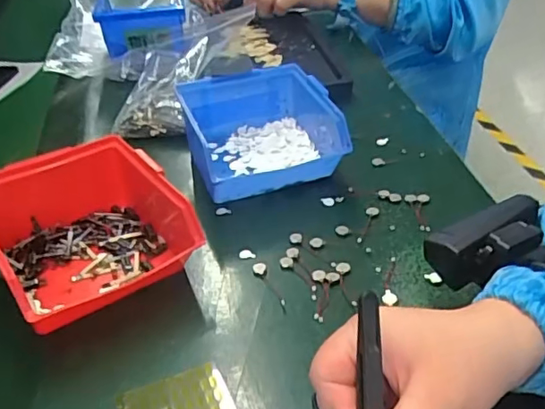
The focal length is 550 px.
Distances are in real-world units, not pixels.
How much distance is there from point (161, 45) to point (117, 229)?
1.047 feet

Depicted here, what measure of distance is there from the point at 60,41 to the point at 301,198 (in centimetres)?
40.9

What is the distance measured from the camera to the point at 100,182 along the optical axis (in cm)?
44.5

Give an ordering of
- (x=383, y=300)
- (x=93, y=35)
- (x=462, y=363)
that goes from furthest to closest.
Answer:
1. (x=93, y=35)
2. (x=383, y=300)
3. (x=462, y=363)

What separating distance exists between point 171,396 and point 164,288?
9.3 centimetres

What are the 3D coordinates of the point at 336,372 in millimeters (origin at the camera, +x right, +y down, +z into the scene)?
(31, 81, 261)

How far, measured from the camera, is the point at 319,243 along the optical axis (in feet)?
1.39

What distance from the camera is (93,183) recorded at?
0.44 m

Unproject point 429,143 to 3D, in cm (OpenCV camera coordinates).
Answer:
(14.7, -5.6, 52.1)

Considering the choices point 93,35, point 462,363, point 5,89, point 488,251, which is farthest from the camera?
point 93,35

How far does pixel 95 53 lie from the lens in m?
0.74

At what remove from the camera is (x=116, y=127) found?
575 mm

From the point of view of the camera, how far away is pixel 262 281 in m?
0.40

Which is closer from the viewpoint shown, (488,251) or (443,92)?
(488,251)

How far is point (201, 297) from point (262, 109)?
0.23 meters

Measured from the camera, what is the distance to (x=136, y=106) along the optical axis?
0.59 meters

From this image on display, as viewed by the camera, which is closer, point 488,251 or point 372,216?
point 488,251

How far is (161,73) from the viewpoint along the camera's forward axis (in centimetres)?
65.3

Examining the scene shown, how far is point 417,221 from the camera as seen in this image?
43.9 centimetres

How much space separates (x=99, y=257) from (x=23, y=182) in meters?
0.08

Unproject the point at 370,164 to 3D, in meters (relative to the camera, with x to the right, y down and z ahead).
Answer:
(0.091, -0.036, 0.510)

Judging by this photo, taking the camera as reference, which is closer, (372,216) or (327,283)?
(327,283)

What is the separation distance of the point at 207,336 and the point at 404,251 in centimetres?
16.0
